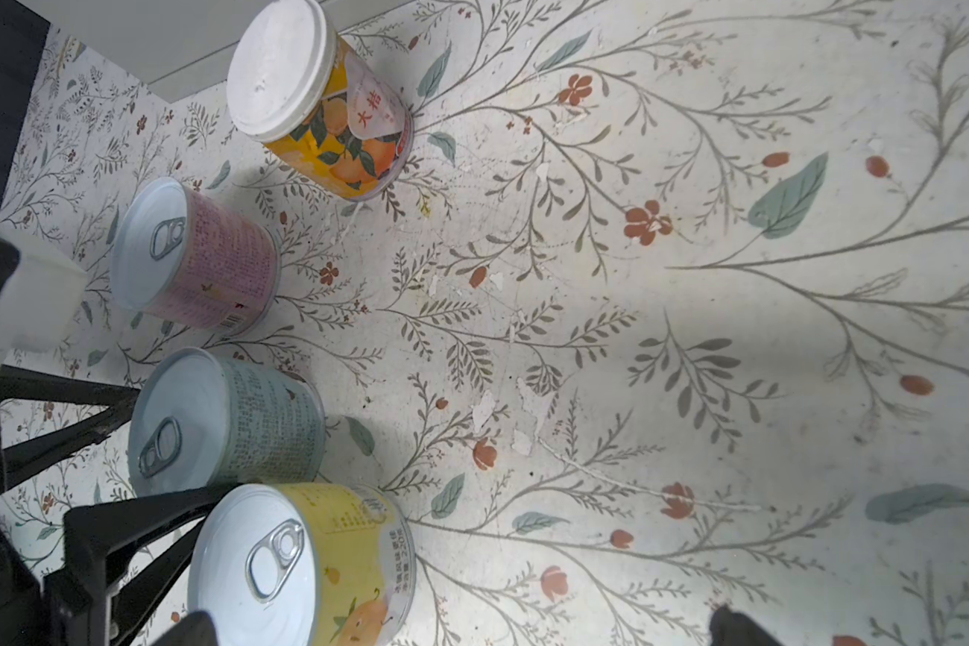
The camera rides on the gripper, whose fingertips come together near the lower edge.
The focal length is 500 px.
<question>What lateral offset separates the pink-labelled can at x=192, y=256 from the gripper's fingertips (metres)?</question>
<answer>0.146 metres to the left</answer>
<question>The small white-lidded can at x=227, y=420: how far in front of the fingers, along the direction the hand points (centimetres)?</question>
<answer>13.1 centimetres</answer>
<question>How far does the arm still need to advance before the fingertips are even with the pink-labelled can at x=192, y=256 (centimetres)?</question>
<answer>20.5 centimetres</answer>
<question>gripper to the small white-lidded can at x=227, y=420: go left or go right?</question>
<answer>left</answer>
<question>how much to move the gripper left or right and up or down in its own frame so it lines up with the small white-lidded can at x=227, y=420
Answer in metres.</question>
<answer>0.107 metres to the left, 0.040 metres down</answer>
